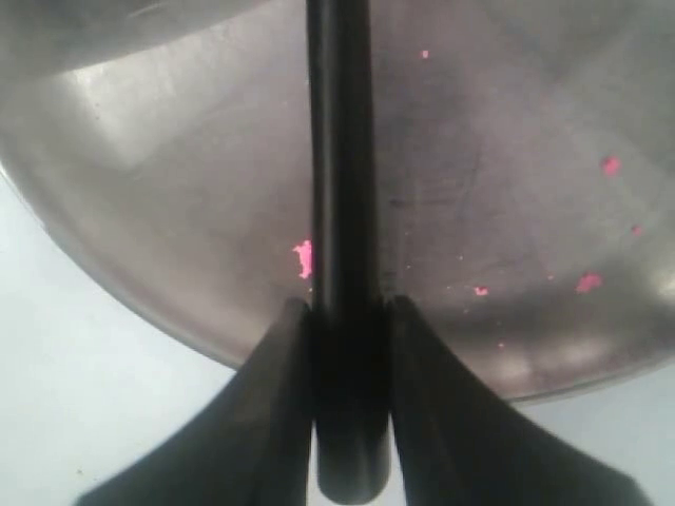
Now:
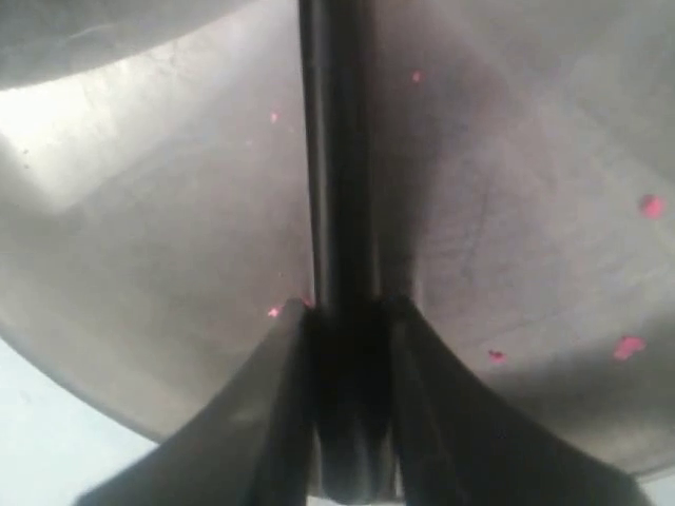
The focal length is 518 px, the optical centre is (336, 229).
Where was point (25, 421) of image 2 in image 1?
[94, 342]
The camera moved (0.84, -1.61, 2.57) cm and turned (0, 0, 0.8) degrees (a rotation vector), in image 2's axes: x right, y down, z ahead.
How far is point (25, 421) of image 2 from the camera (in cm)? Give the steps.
In image 1: (94, 342)
Lens distortion: small
With the camera's turn undone = (94, 342) rotated by (0, 0, -0.8) degrees = (96, 345)
Parallax in y = 345 - 421 = -76 px
Pixels from centre = 345 - 229 = 116 px
Depth = (focal length * move down - pixels from centre * move ahead) / parallax = (518 * (-1.61) - 116 * 2.57) / (-76) = (-833.98 - 298.12) / (-76) = -1132.1 / (-76) = 14.9 cm
